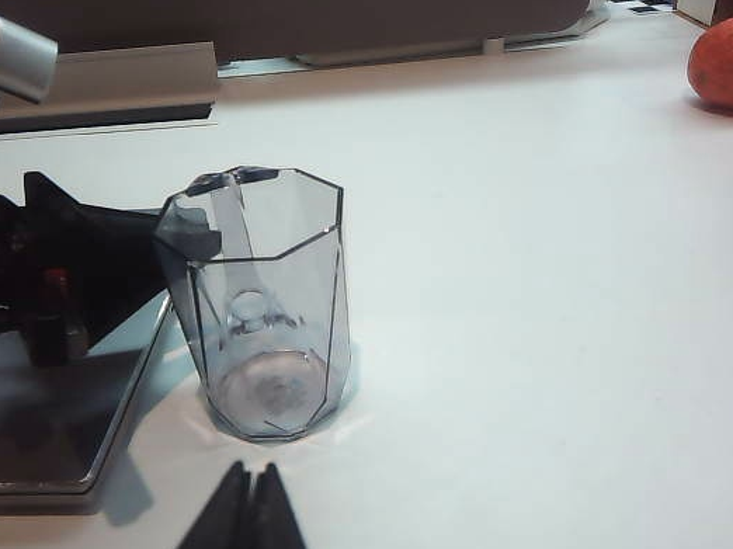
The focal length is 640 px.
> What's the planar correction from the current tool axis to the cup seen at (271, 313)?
left 1 centimetre and down 7 centimetres
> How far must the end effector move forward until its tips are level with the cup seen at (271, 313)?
13 centimetres
